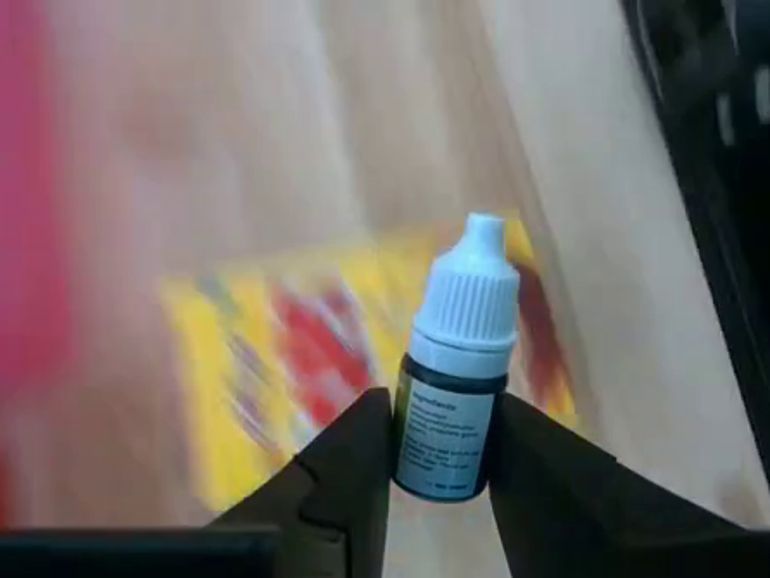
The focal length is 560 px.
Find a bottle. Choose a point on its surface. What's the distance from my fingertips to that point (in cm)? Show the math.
Where the fingertips would meet: pixel (438, 414), depth ≈ 11.0 cm
Bottle: pixel (453, 380), depth ≈ 8.9 cm
Forward = object depth - fingertip depth = 8.9 - 11.0 = -2.1 cm
Right of the fingertips ≈ 0.1 cm
Down from the fingertips ≈ -0.9 cm
Straight-line distance = √(forward² + right² + down²) = √((-2.1)² + 0.1² + (-0.9)²) = 2.3 cm
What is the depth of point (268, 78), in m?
0.23
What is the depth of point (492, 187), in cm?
23.6
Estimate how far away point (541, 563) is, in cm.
7.7
